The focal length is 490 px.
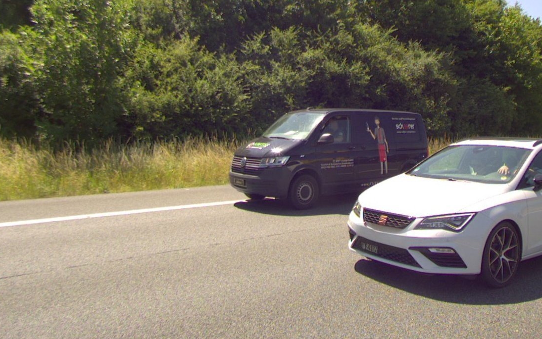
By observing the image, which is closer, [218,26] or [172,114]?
[172,114]

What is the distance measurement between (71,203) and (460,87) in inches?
935

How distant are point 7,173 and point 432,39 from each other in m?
24.0

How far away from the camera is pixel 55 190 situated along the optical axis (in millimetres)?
11944

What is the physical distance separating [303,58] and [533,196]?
17.2 m

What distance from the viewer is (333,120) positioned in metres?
10.4

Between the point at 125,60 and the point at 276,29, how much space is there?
627cm

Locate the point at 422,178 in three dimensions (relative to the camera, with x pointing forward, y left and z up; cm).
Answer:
(546, -173, -11)

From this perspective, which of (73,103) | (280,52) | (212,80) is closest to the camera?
(73,103)

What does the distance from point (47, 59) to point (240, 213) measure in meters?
8.82

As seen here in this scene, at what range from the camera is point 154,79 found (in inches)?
703

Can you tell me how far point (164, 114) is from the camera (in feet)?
58.0

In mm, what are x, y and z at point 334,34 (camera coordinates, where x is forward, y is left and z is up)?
(22503, -2999, 6074)

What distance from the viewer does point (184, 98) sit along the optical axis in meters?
17.8

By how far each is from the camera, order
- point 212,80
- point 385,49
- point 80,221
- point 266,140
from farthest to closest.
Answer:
1. point 385,49
2. point 212,80
3. point 266,140
4. point 80,221

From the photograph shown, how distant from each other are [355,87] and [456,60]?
1312 centimetres

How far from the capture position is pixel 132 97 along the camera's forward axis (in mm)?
16672

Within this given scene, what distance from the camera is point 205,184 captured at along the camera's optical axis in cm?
1353

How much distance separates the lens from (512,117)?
27.4 metres

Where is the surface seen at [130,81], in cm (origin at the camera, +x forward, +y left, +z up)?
(1786, 492, 301)

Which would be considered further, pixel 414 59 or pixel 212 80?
pixel 414 59

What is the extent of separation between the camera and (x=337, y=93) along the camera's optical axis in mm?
21430

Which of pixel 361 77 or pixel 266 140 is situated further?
pixel 361 77
